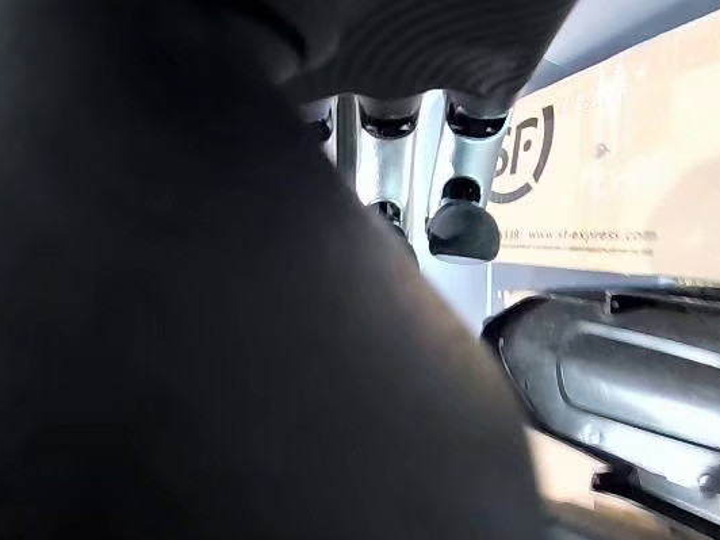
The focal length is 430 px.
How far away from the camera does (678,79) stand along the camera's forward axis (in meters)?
0.232

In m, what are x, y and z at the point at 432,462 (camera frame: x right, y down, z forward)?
(0.009, 0.024, 0.052)

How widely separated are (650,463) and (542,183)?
198 mm

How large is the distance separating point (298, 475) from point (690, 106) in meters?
0.276

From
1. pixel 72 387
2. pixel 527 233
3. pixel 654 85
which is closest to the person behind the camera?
pixel 72 387

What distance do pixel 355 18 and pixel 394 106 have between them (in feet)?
0.174

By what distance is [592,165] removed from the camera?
27.5 cm

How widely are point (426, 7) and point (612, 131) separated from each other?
0.253 m

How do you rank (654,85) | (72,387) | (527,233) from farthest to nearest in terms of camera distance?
(527,233), (654,85), (72,387)

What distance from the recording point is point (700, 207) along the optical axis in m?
0.220

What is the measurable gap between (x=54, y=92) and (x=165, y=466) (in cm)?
3.9

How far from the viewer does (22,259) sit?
43 mm

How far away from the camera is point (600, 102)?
271 mm

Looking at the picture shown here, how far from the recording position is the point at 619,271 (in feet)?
0.833

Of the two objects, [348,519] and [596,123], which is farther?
[596,123]

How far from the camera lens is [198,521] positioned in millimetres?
42

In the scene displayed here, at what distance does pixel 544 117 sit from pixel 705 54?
0.098m

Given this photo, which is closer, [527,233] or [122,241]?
[122,241]

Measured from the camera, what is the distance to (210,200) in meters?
0.050

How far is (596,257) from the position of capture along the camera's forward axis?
0.267 metres

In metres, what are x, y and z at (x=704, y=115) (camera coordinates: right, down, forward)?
(0.176, -0.078, 0.221)

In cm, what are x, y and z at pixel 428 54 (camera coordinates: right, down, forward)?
(1.1, -3.6, 7.3)

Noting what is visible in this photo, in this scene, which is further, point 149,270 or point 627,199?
point 627,199
